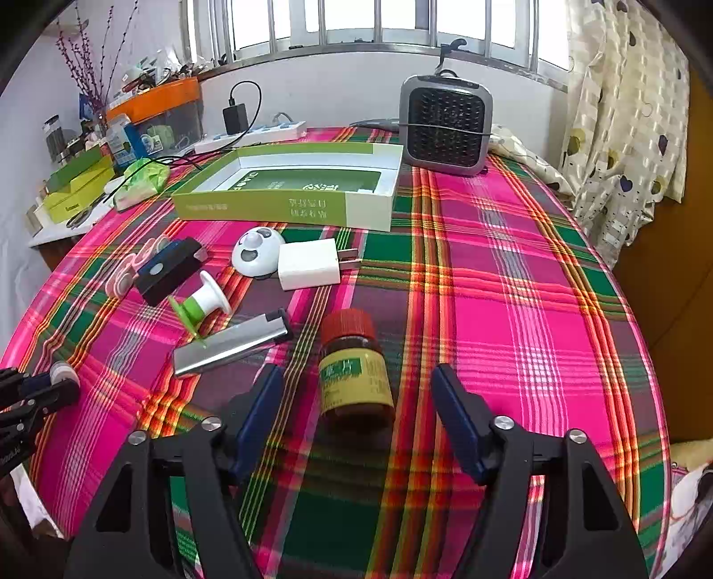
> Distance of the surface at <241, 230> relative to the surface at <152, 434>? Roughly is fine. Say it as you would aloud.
nineteen centimetres
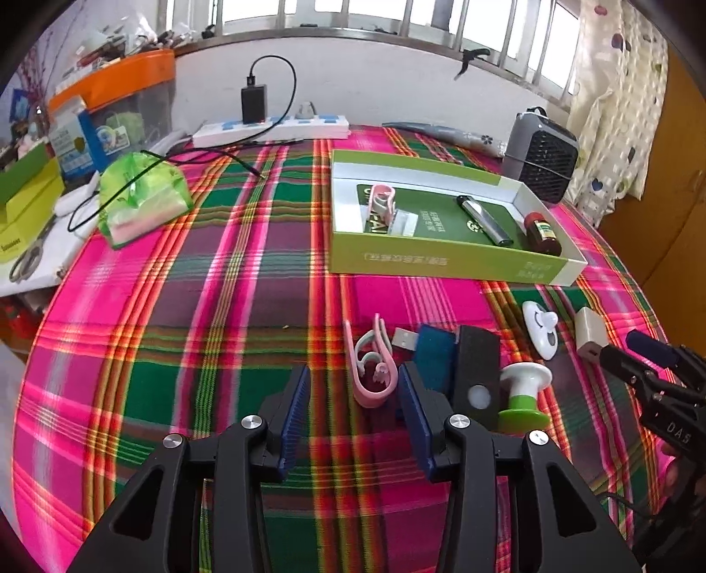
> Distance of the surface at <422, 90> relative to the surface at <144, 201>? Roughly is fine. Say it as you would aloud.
sixty-two centimetres
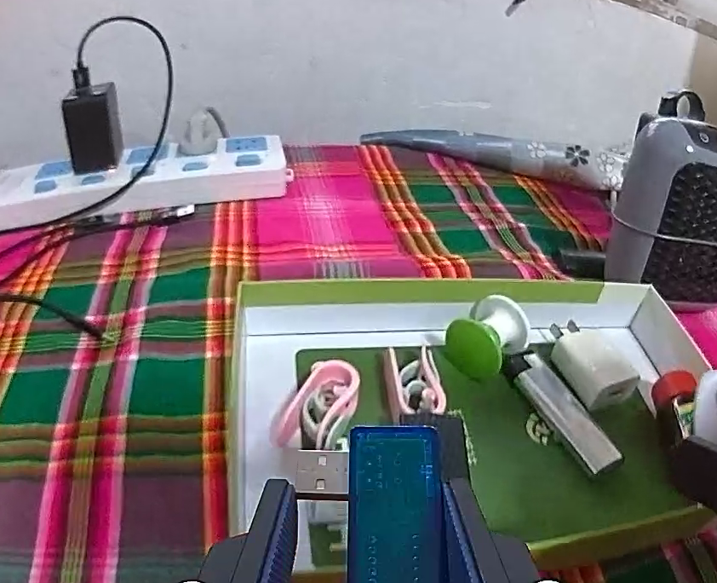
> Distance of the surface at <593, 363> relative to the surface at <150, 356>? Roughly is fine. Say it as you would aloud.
twenty-two centimetres
